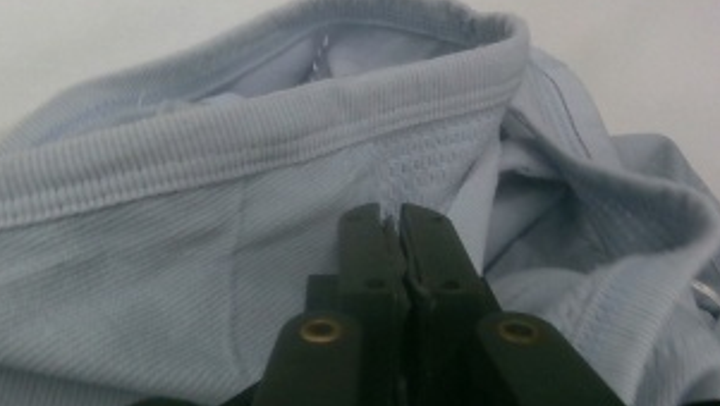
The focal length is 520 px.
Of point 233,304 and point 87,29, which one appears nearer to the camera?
point 233,304

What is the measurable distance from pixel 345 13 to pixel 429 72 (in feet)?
0.192

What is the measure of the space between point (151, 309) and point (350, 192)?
0.167 ft

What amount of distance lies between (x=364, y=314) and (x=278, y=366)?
0.76 inches

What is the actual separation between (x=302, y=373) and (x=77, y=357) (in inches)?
2.36

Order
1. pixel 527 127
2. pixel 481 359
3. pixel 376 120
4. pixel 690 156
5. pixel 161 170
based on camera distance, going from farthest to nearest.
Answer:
pixel 690 156 > pixel 527 127 > pixel 376 120 > pixel 161 170 > pixel 481 359

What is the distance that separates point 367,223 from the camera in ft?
0.348

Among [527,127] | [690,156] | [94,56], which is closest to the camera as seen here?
[527,127]

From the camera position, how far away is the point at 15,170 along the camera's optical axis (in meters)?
0.089

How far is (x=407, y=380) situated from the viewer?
0.281ft

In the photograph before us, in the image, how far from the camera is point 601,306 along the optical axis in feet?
0.335

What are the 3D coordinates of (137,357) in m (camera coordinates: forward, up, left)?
(0.104, -0.032, 0.046)

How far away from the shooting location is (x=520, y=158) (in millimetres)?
165

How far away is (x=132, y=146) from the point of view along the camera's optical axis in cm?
9.3

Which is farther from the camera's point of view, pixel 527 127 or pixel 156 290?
pixel 527 127

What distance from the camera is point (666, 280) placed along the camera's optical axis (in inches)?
4.22

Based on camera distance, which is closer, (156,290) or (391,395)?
(391,395)

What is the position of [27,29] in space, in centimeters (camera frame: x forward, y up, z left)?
(18.8, 6.4, 12.3)

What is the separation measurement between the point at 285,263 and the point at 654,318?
0.077 metres

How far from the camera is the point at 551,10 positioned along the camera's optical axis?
0.295 meters

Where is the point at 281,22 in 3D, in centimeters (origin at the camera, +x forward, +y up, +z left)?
(17.1, 5.9, 2.6)

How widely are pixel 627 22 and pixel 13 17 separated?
0.316m

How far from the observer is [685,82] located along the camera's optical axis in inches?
12.00
